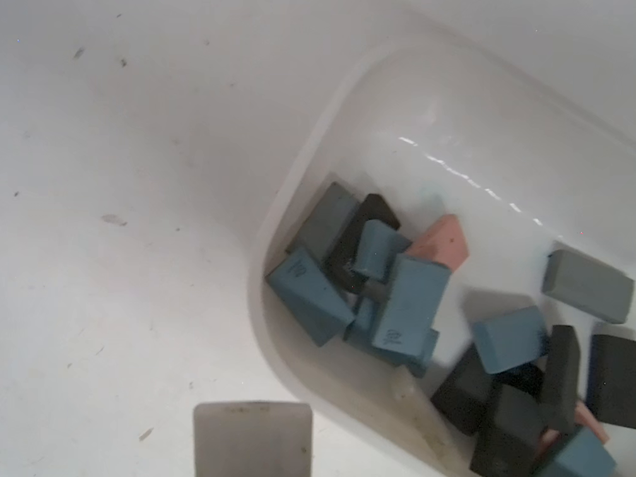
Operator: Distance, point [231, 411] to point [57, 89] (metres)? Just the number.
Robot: 0.219
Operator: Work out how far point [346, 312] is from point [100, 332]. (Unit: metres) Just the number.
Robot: 0.127
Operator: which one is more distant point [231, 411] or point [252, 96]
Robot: point [252, 96]
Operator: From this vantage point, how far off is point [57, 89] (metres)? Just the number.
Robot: 0.224
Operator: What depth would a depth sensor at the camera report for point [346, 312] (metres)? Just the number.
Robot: 0.218
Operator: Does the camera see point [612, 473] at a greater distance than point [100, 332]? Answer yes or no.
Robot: Yes.
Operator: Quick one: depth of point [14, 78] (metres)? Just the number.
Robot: 0.219
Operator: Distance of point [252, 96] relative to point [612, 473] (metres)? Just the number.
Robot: 0.278
